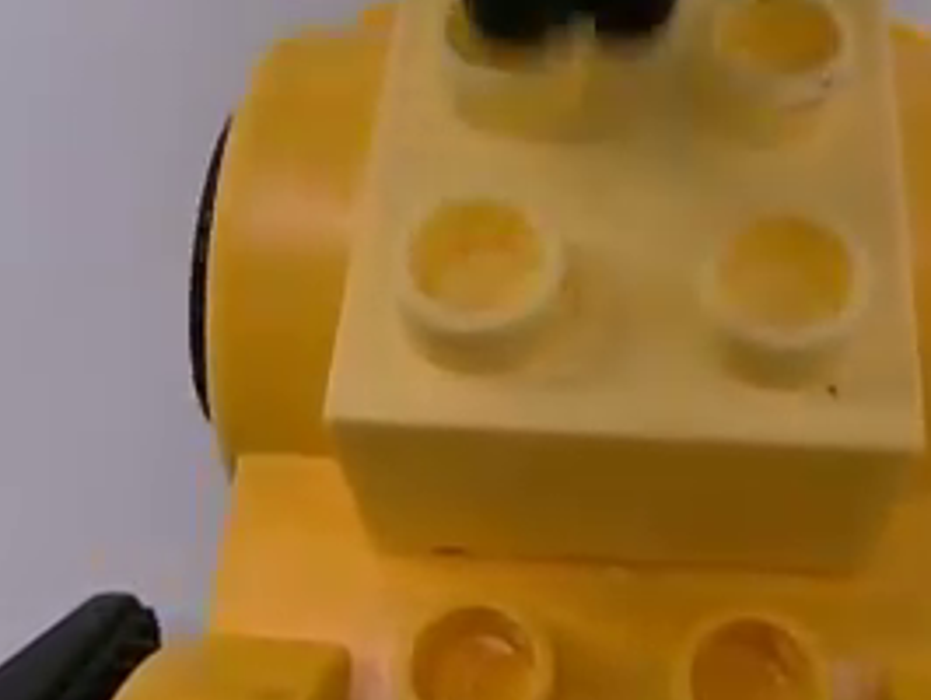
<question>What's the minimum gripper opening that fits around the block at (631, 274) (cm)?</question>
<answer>3.1cm.</answer>
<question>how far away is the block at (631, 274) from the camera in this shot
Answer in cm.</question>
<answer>7.7cm.</answer>
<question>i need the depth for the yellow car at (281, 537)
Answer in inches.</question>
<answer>3.5in.</answer>
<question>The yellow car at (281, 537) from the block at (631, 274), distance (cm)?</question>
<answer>3.1cm.</answer>
